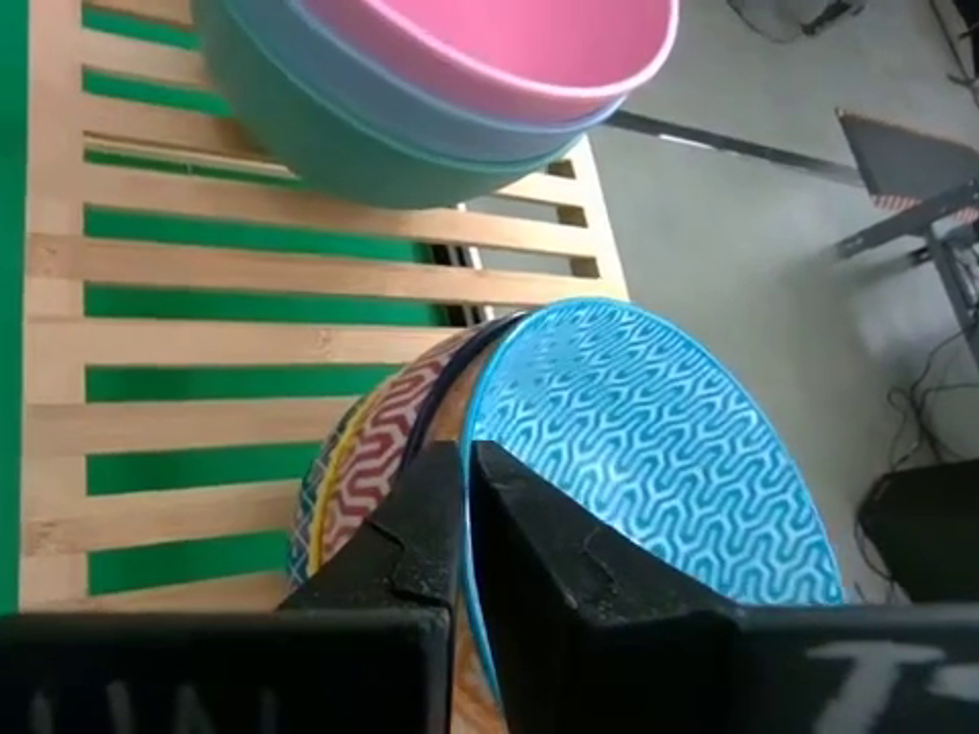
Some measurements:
[request] If we only count the gripper's forward direction, how far is the small bowl at (351, 162) from the fingertips? Tell me briefly.
[reply] 11.3 cm more.
[request] how far sideways is the pink bowl at (529, 60) from the tool tip
Answer in a sentence.
[reply] I'd say 3.0 cm right.
[request] How far ahead, along the approach direction, is the pink bowl at (529, 60) from the gripper fingers? Tell me briefly.
[reply] Roughly 16.7 cm.
[request] For a straight-on approach to the small bowl at (351, 162), what lateral and vertical repositioning does the gripper need first? Answer in a sentence.
[reply] Go 3.0 cm left and 4.4 cm up.
[request] in gripper frame, up/down to the pink bowl at (529, 60)? Tell me briefly.
[reply] 7.6 cm up.
